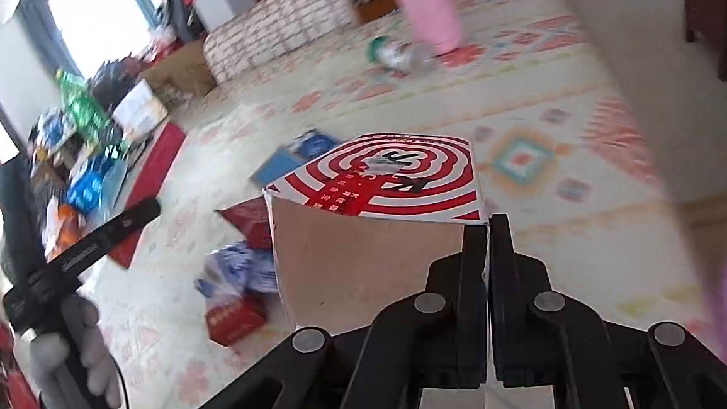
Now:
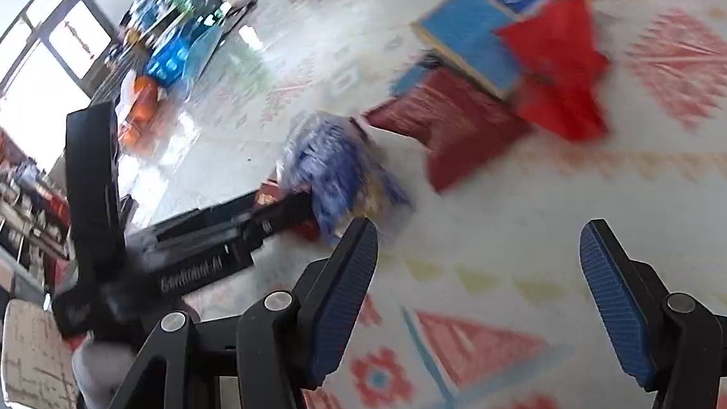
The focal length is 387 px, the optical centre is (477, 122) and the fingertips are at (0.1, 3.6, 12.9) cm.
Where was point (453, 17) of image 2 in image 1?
[273, 173]
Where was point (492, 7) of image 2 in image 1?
[296, 163]
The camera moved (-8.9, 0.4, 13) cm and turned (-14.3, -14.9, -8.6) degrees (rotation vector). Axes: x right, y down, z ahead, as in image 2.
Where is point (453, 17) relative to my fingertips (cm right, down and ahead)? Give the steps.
Match in image 1: (273, 173)
Lens distortion: too large to triangulate
Depth by eye ≈ 25.0 cm
Right of the camera ≈ -1.6 cm
Down from the camera ≈ -7.0 cm
From the fingertips = (right, down, depth) − fingertips = (-1.6, -7.0, 25.0) − (0.1, 3.6, 12.9) = (-1.7, -10.6, 12.1) cm
Is that point where the fingertips would close? no
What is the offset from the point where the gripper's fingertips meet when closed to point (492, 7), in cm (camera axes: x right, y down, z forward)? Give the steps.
Match in image 1: (296, 163)
Lens distortion: too large to triangulate
Depth by eye ≈ 25.0 cm
Right of the camera ≈ 1.0 cm
Down from the camera ≈ -7.7 cm
From the fingertips = (right, down, depth) − fingertips = (1.0, -7.7, 25.0) − (0.1, 3.6, 12.9) = (0.9, -11.3, 12.1) cm
Is that point where the fingertips would close? no
